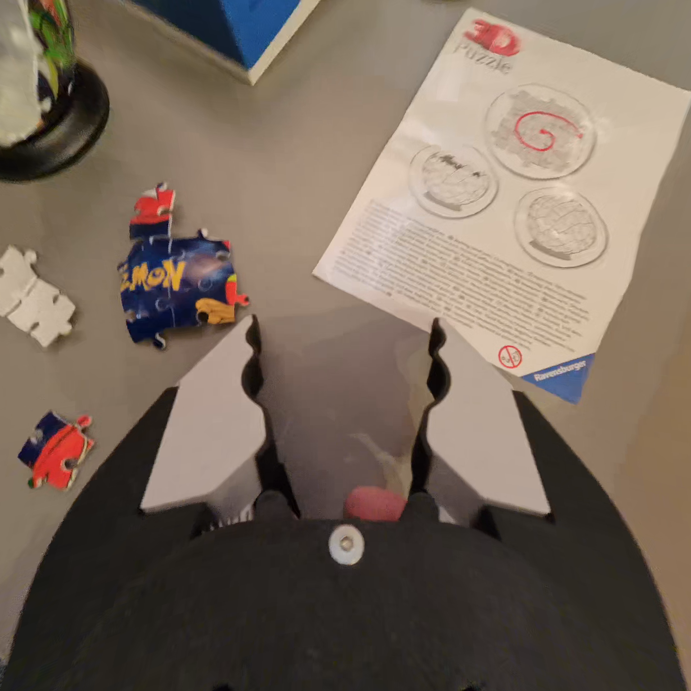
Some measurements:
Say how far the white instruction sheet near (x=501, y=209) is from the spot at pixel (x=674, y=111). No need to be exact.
Roughly 126 millimetres in a straight line.
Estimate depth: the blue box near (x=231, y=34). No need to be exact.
Depth: 152 millimetres.
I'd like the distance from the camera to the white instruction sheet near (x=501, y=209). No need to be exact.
That's 164 millimetres.
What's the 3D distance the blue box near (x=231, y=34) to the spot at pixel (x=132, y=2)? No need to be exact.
Looks like 90 millimetres.
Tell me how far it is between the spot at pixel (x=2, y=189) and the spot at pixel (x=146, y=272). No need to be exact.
112 millimetres or so.
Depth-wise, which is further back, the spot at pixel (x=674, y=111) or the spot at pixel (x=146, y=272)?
The spot at pixel (x=674, y=111) is more distant.
